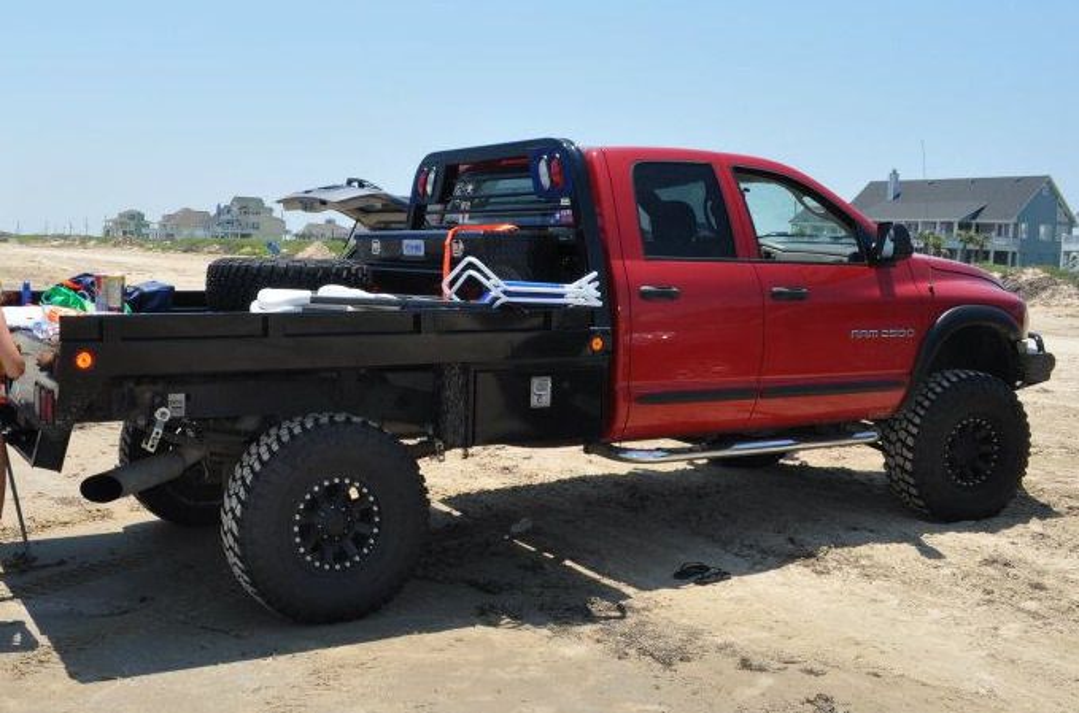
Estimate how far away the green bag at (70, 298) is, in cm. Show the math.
Opposite edges: (42, 296), (94, 306)
Physical span ≈ 25.0 cm
Span in pixels = √((94 − 42)² + (306 − 296)²) = 53 px
Focal length ≈ 1180 px
Depth = focal length × physical span ÷ span in pixels = 1180 × 25.0 ÷ 53 = 556.6 cm
